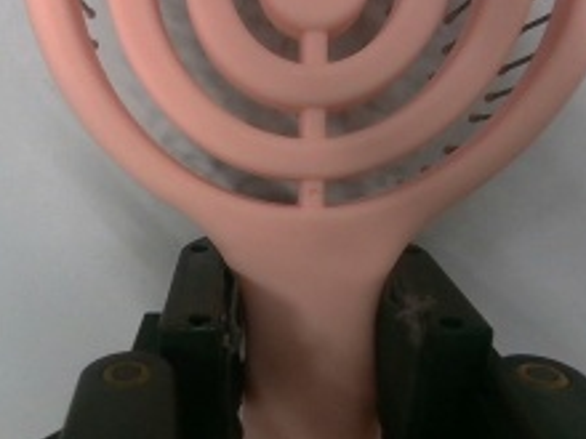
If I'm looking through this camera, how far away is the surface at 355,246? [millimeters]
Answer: The camera is 79 millimeters from the surface at 355,246.
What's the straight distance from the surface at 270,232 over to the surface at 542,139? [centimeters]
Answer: Approximately 6.0 centimeters.
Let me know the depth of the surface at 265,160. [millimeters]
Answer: I'd say 73 millimeters.
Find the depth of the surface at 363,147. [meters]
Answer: Close to 0.073 meters.
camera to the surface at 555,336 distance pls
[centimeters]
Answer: Close to 11.4 centimeters.
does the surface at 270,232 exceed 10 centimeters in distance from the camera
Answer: nope
